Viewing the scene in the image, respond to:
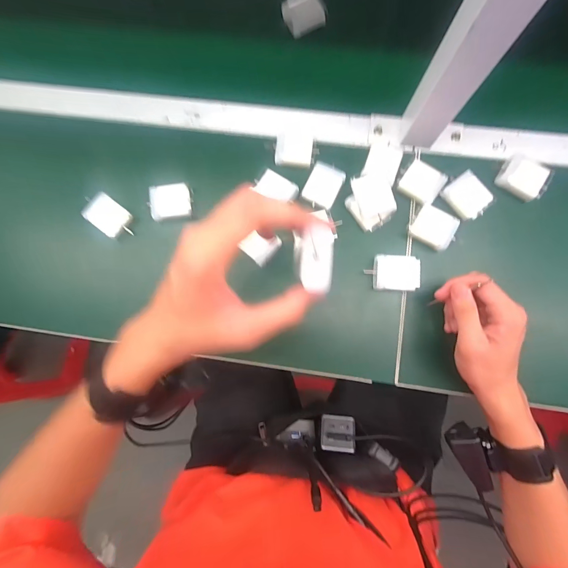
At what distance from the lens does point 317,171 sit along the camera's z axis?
0.383m

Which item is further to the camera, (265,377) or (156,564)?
(265,377)

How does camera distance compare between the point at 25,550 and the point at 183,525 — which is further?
the point at 183,525

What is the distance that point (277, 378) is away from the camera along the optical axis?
23.08 inches

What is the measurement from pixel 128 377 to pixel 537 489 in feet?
1.334

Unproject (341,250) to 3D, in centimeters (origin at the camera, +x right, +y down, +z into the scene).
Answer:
(7.2, -4.2, 38.1)

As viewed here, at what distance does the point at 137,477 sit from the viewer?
1.158 m

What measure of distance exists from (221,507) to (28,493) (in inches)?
7.24

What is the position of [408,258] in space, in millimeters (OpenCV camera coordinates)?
(148, -30, 364)

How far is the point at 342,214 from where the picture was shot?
386 mm

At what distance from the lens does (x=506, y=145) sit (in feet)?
1.281

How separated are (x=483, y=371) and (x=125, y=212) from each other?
0.451m

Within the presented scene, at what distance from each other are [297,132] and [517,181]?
0.905 feet

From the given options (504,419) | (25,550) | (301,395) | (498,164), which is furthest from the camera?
(301,395)

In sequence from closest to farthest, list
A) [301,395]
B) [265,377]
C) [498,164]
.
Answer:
[498,164] → [265,377] → [301,395]

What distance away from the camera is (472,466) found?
0.344 m

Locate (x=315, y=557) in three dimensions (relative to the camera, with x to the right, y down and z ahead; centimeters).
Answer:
(2.9, 25.0, 27.9)

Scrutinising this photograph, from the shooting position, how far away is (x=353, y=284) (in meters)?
0.375

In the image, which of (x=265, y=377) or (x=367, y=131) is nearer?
(x=367, y=131)

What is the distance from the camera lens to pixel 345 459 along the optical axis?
0.423 m

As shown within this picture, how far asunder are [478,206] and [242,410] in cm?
45.9

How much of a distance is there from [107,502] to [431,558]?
1.139 meters

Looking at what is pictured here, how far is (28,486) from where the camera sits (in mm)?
257
